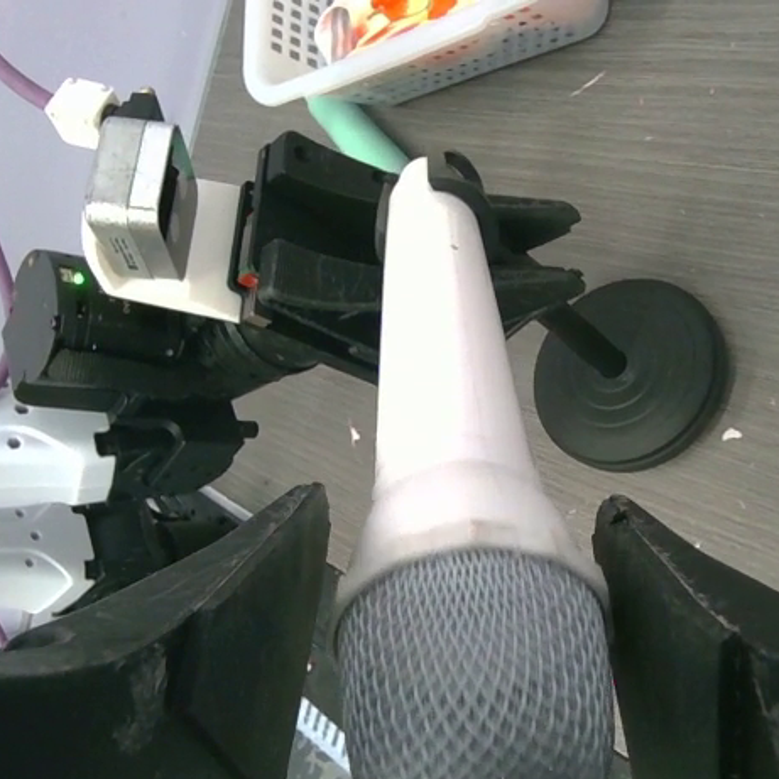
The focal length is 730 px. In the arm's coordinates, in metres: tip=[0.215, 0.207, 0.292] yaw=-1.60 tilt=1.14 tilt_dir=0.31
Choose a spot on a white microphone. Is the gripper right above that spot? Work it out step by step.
White microphone: pixel (468, 615)
Going straight down, the gripper lands at: (458, 502)
Error right in the picture ≈ 0.027 m
Error up in the picture ≈ -0.017 m
Picture right, in the arm's axes = (cos(yaw), sin(yaw)) = (cos(-1.60), sin(-1.60)) = (-0.029, -1.000)
Picture up, in the arm's axes = (-sin(yaw), cos(yaw)) = (1.000, -0.029)
Move = error right × picture right + error up × picture up = 0.027 × (-0.029, -1.000) + (-0.017) × (1.000, -0.029) = (-0.018, -0.027) m
New position = tip + move = (0.215, 0.207) + (-0.018, -0.027) = (0.197, 0.180) m
Distance to move = √((-0.018)² + (-0.027)²) = 0.032 m
Lined up (within 0.02 m)? 0.032 ≥ 0.02, so no
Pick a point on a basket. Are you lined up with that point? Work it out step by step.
Basket: pixel (499, 32)
Going straight down, the gripper lands at: (458, 502)
Error right in the picture ≈ -0.120 m, after correcting for the viewing angle (in raw pixels, the point is right of the landing spot)
Error up in the picture ≈ 0.282 m
Picture right, in the arm's axes = (cos(yaw), sin(yaw)) = (cos(-1.60), sin(-1.60)) = (-0.029, -1.000)
Picture up, in the arm's axes = (-sin(yaw), cos(yaw)) = (1.000, -0.029)
Move = error right × picture right + error up × picture up = -0.120 × (-0.029, -1.000) + 0.282 × (1.000, -0.029) = (0.285, 0.112) m
New position = tip + move = (0.215, 0.207) + (0.285, 0.112) = (0.500, 0.319) m
Distance to move = √(0.285² + 0.112²) = 0.306 m
Lined up (within 0.02 m)? 0.306 ≥ 0.02, so no
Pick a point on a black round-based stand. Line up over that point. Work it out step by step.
Black round-based stand: pixel (632, 364)
Going straight down, the gripper lands at: (458, 502)
Error right in the picture ≈ -0.068 m, after correcting for the viewing angle (in raw pixels, the point is right of the landing spot)
Error up in the picture ≈ 0.086 m
Picture right, in the arm's axes = (cos(yaw), sin(yaw)) = (cos(-1.60), sin(-1.60)) = (-0.029, -1.000)
Picture up, in the arm's axes = (-sin(yaw), cos(yaw)) = (1.000, -0.029)
Move = error right × picture right + error up × picture up = -0.068 × (-0.029, -1.000) + 0.086 × (1.000, -0.029) = (0.088, 0.066) m
New position = tip + move = (0.215, 0.207) + (0.088, 0.066) = (0.303, 0.273) m
Distance to move = √(0.088² + 0.066²) = 0.110 m
Already lined up (within 0.02 m)? 0.110 ≥ 0.02, so no
